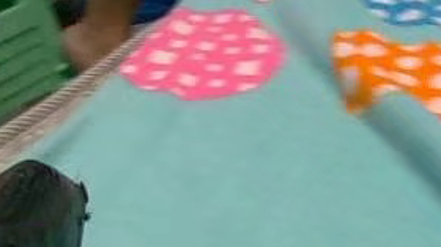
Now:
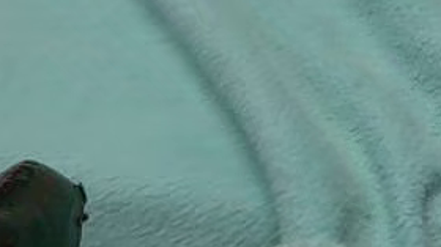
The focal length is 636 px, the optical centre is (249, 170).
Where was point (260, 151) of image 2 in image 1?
out of view
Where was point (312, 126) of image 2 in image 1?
out of view
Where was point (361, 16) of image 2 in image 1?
out of view
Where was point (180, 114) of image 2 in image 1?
out of view
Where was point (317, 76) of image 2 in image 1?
out of view
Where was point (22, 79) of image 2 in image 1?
out of view
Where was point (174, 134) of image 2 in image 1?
out of view
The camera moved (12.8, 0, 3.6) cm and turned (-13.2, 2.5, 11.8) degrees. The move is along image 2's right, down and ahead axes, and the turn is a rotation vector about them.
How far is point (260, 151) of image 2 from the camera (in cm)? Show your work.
In image 1: out of view, so can't triangulate
Estimated depth ≈ 21.3 cm
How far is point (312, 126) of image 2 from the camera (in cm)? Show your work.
In image 1: out of view, so can't triangulate
Estimated depth ≈ 21.3 cm
